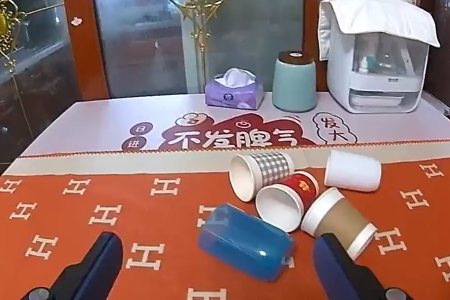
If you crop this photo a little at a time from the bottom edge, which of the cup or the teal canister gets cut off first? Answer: The cup
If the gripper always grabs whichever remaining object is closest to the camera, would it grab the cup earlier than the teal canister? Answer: Yes
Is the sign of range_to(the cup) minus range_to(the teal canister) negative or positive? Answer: Negative
